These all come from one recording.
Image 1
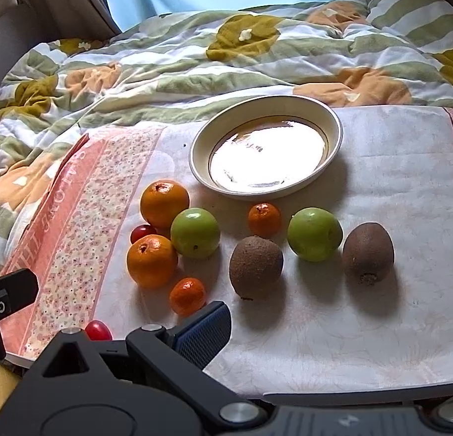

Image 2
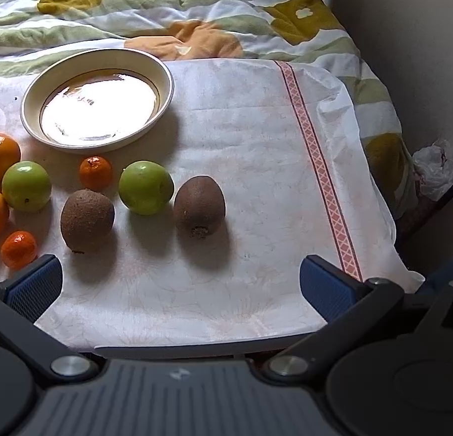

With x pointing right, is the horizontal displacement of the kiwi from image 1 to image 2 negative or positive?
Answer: negative
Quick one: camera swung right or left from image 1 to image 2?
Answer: right
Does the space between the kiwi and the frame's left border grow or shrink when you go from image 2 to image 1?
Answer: grow
